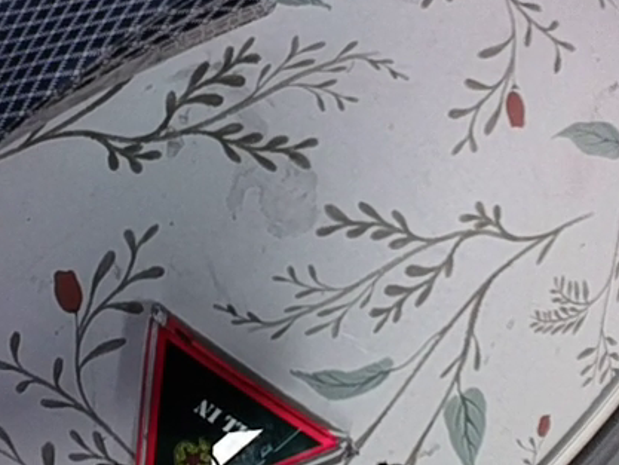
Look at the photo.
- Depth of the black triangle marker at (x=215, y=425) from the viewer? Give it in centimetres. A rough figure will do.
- About 13 centimetres.
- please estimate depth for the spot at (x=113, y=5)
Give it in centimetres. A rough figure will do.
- About 8 centimetres.
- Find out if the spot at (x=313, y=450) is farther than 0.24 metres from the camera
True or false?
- False.
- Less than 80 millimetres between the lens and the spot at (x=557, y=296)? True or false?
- False.
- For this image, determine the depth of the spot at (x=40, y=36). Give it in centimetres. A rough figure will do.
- About 8 centimetres.
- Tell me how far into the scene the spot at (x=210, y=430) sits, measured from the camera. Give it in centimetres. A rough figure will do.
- About 12 centimetres.
